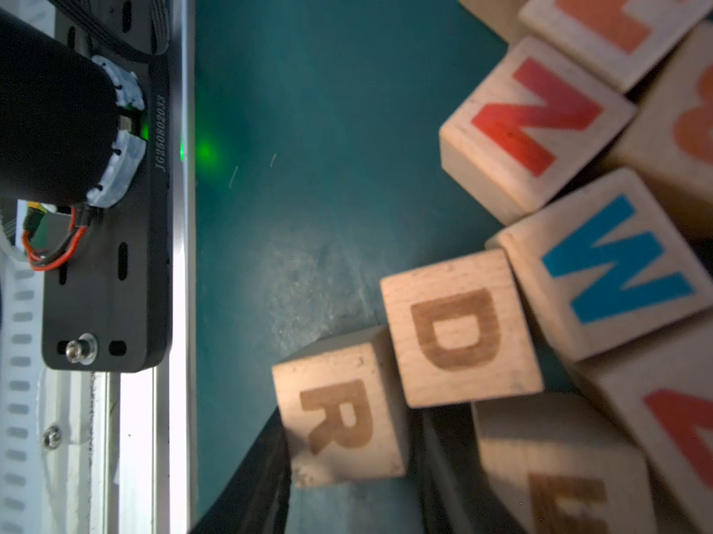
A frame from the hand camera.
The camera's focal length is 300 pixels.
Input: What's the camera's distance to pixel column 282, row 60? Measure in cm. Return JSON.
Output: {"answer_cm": 12.2}
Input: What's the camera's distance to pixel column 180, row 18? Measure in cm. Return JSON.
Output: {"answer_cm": 13.9}
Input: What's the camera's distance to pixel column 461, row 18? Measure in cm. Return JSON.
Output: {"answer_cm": 10.4}
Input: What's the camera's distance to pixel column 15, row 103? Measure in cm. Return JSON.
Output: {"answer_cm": 8.8}
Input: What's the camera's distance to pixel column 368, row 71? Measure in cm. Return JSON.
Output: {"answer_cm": 11.2}
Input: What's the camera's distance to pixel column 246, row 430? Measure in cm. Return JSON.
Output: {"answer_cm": 11.8}
